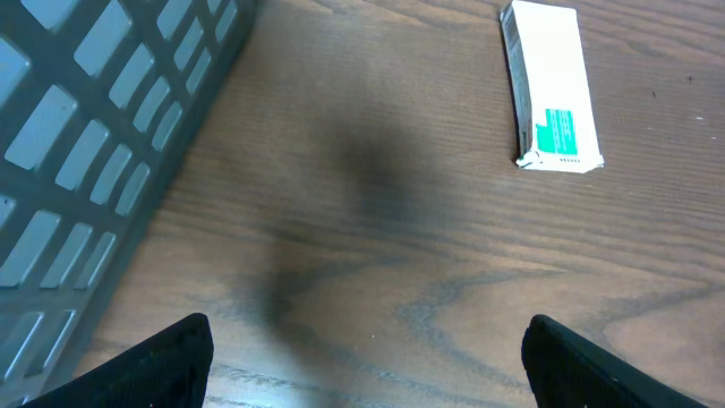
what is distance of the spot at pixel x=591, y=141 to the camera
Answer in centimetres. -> around 23.8 centimetres
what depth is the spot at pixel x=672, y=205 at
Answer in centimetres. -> around 25.9 centimetres
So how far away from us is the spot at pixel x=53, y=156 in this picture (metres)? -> around 0.120 metres
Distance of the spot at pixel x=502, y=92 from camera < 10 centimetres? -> nope
